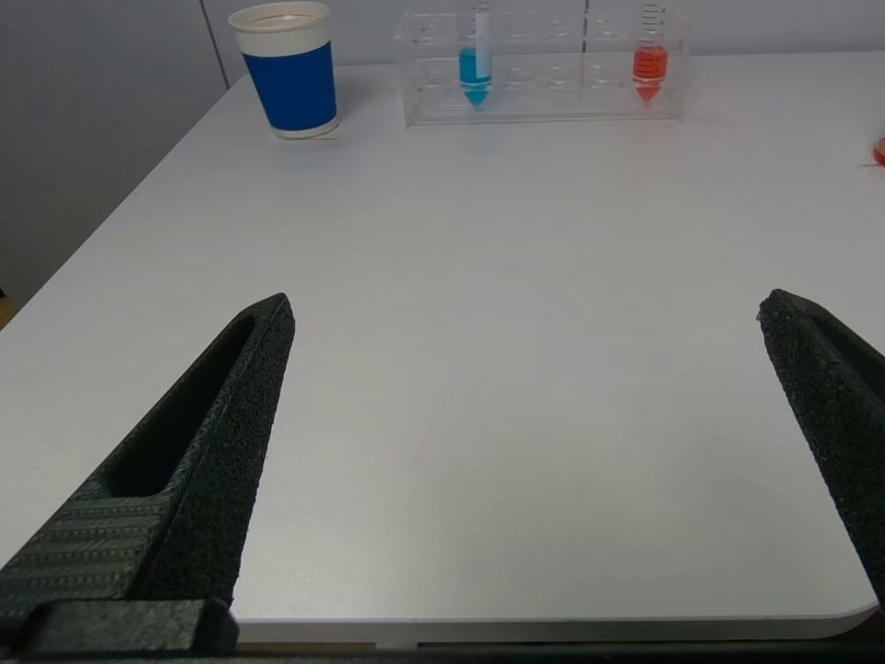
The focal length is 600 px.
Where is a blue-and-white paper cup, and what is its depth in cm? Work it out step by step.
Pixel: (282, 29)
Edge pixels: (250, 73), (332, 66)
Size in pixels = sqrt((332 - 250)^2 + (73 - 66)^2) = 82 px
True size ≈ 6.3 cm
Depth = focal length * true size / size in pixels = 600 * 6.3 / 82 = 46.1 cm
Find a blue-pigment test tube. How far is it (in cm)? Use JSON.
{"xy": [478, 38], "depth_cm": 49.5}
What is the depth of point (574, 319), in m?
0.32
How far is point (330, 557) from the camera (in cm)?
22.5
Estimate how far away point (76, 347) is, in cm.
31.9
